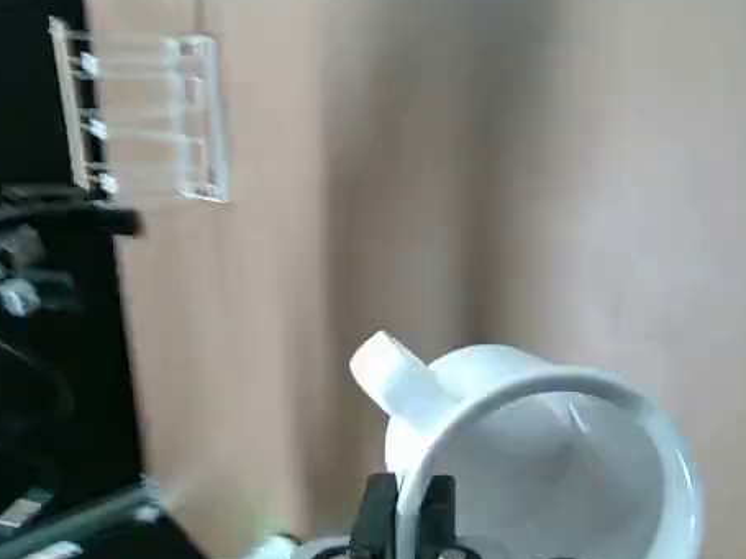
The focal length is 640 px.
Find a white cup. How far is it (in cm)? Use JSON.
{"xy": [566, 463], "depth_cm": 19.1}
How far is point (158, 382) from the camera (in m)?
1.293
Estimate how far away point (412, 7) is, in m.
0.591
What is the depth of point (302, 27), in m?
0.718
